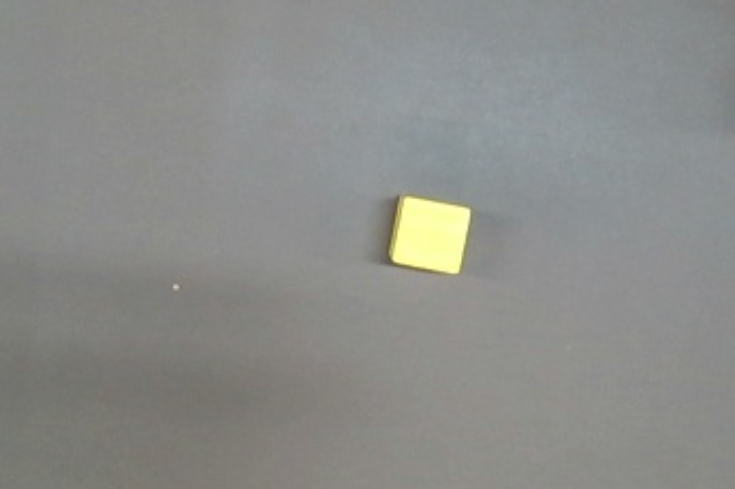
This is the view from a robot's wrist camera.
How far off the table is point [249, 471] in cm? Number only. 0
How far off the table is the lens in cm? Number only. 64
